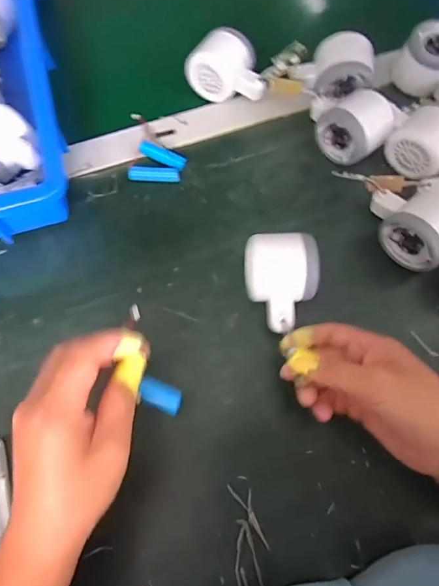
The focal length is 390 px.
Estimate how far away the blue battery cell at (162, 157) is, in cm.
41.7
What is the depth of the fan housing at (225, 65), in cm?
42.9
